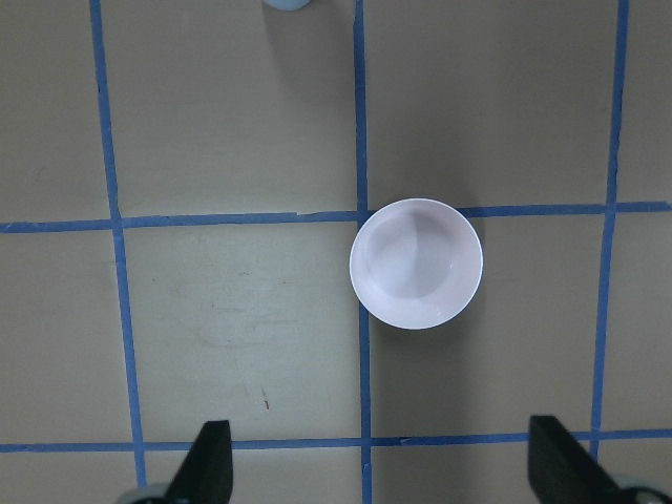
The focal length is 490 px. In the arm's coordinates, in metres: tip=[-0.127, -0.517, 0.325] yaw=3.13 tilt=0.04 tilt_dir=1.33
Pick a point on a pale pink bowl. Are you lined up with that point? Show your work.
Pale pink bowl: pixel (415, 263)
Going straight down, the gripper lands at: (355, 268)
Gap right in the image ≈ 0.060 m
Gap up in the image ≈ 0.001 m
Image right, in the arm's axes = (cos(yaw), sin(yaw)) = (cos(3.13), sin(3.13)) = (-1.000, 0.012)
Image up, in the arm's axes = (-sin(yaw), cos(yaw)) = (-0.012, -1.000)
Move = gap right × image right + gap up × image up = 0.060 × (-1.000, 0.012) + 0.001 × (-0.012, -1.000) = (-0.060, 0.000) m
Target = tip + move = (-0.127, -0.517) + (-0.060, 0.000) = (-0.187, -0.517) m
Length of the move = √((-0.060)² + 0.000²) = 0.060 m
Lined up (within 0.02 m)? 0.060 ≥ 0.02, so no
